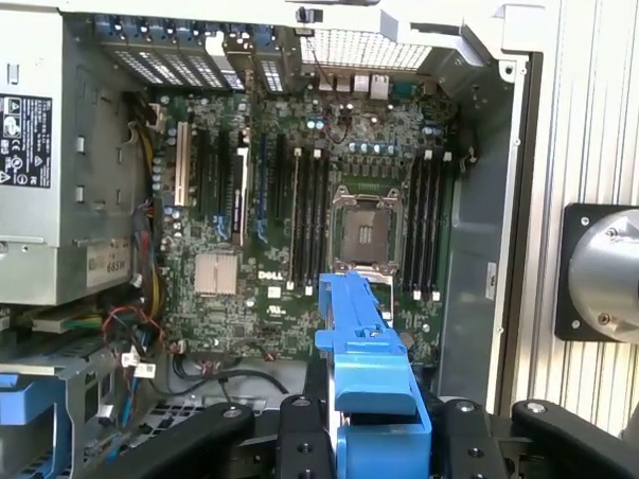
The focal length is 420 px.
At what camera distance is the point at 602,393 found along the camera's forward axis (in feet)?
1.63

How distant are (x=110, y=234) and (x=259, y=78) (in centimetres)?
20.0

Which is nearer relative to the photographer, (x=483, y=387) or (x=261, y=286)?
(x=483, y=387)

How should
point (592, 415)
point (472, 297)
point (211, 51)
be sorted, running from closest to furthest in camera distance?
1. point (211, 51)
2. point (472, 297)
3. point (592, 415)

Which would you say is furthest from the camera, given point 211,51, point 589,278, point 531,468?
point 589,278

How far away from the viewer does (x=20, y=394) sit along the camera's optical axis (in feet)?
1.05

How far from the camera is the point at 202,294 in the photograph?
45.7cm

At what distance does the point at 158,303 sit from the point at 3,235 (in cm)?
13.8

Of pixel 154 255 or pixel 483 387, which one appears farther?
pixel 154 255

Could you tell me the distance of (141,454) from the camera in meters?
0.09

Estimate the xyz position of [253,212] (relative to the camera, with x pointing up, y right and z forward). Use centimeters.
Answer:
(2.9, -7.0, 45.1)

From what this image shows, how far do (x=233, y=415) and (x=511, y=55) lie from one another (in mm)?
313

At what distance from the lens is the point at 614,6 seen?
477 millimetres

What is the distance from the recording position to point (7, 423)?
32.0 centimetres

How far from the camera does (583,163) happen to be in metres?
0.49

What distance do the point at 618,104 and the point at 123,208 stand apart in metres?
0.56

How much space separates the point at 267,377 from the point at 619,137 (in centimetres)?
49.5

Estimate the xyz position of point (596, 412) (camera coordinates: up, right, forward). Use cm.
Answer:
(-21.1, 33.6, 49.7)

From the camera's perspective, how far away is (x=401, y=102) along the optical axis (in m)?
0.45

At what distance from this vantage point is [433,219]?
45.4 centimetres

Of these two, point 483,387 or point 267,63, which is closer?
point 483,387

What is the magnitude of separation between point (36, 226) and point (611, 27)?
614mm

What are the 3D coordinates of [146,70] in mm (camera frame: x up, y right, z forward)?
(158, -162, 395)
